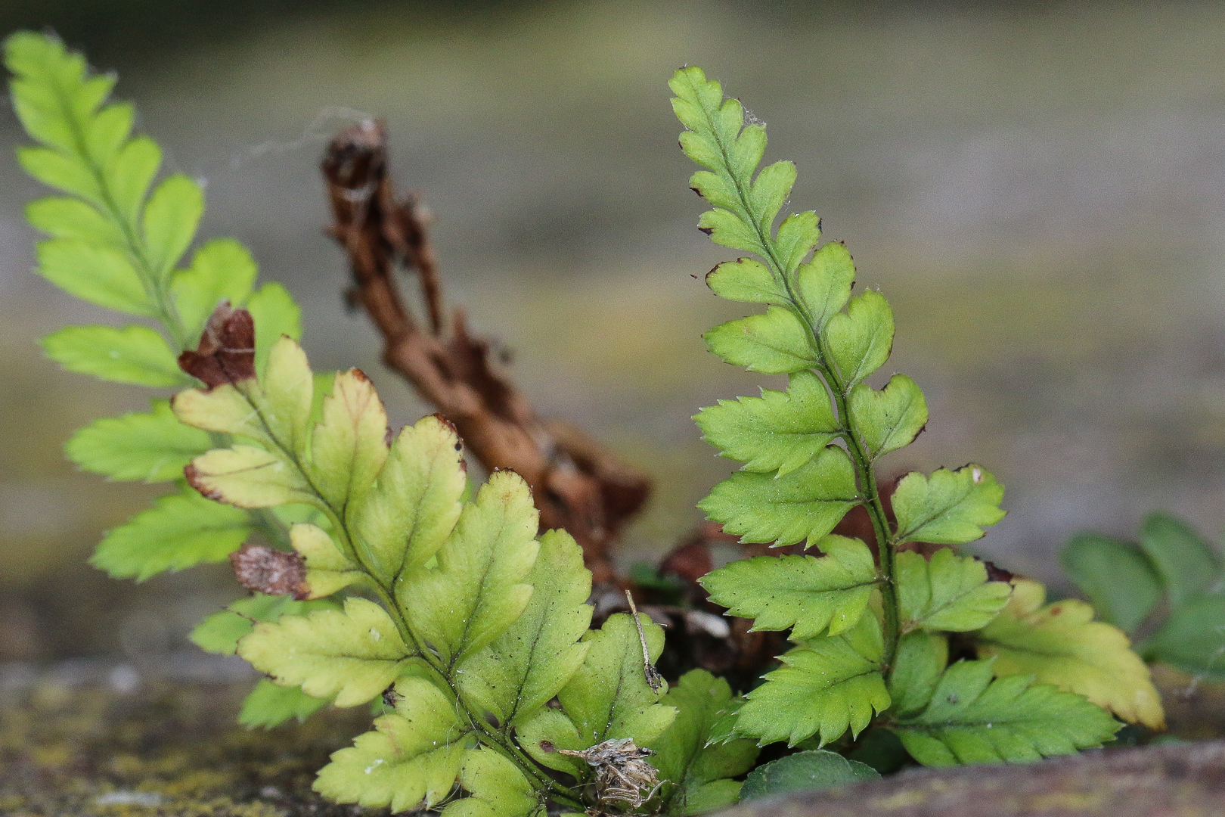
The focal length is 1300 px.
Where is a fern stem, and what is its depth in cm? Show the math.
Location: (837, 397)
Edge pixels: (695, 88), (891, 666)
Span in the image = √((891 - 695)² + (666 - 88)²) = 610 px
Actual span ≈ 6.0 cm
Depth = focal length × actual span / span in the image = 1300 × 6.0 / 610 = 12.8 cm
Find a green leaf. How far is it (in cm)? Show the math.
Location: (1000, 720)
Edge pixels: (892, 728), (1115, 720)
Span in the image = √((1115 - 892)² + (728 - 720)²) = 223 px
Actual span ≈ 2.2 cm
Depth = focal length × actual span / span in the image = 1300 × 2.2 / 223 = 12.8 cm
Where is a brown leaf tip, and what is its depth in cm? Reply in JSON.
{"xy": [223, 348], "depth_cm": 12.3}
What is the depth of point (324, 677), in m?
0.122
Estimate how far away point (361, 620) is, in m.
0.124
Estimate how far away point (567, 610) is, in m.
0.126
